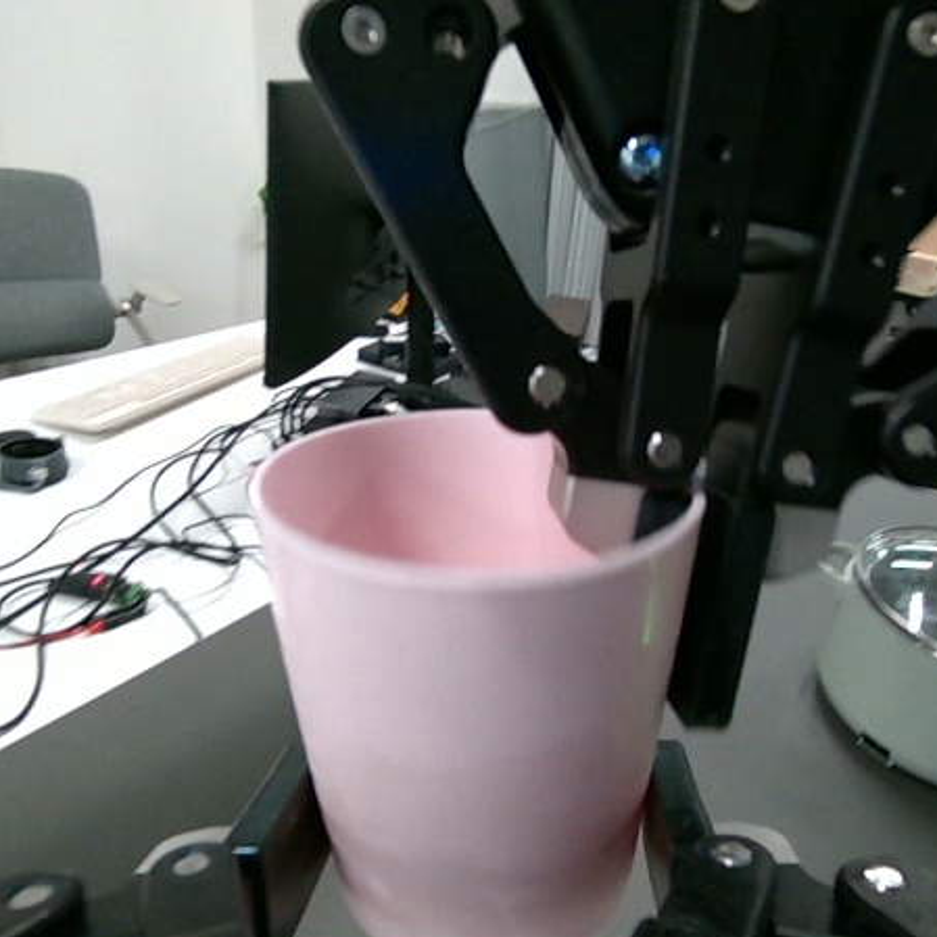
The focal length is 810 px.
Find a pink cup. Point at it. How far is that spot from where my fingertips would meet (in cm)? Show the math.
Where the fingertips would meet: at (488, 814), depth ~ 16.4 cm
Pink cup: at (478, 662), depth ~ 9.6 cm
Ahead = object depth - fingertip depth = 9.6 - 16.4 = -6.8 cm
Right of the fingertips ~ 0.3 cm
Down from the fingertips ~ -4.4 cm
Distance = sqrt(ahead**2 + right**2 + down**2) = sqrt((-6.8)**2 + 0.3**2 + (-4.4)**2) = 8.1 cm
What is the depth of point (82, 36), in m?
2.006
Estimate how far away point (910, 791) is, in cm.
68.3
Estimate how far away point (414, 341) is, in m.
1.117
